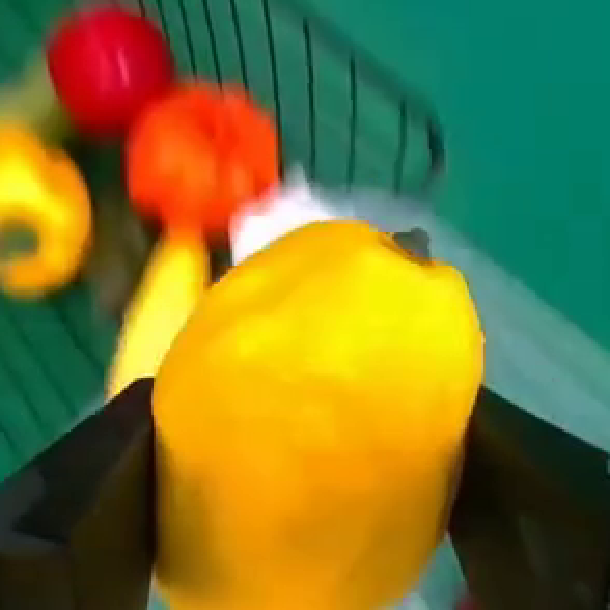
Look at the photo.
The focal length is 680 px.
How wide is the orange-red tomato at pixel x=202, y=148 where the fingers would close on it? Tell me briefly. About 7.8 centimeters.
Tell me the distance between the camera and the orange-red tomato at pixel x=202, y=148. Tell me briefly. Roughly 34.4 centimeters from the viewpoint.
